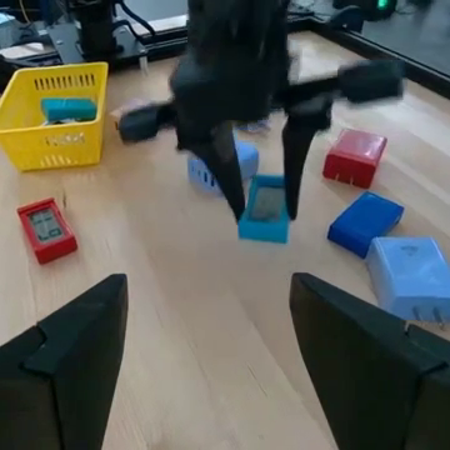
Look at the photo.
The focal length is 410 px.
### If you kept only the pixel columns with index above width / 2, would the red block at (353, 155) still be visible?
yes

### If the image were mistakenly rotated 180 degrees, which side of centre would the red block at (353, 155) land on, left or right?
left

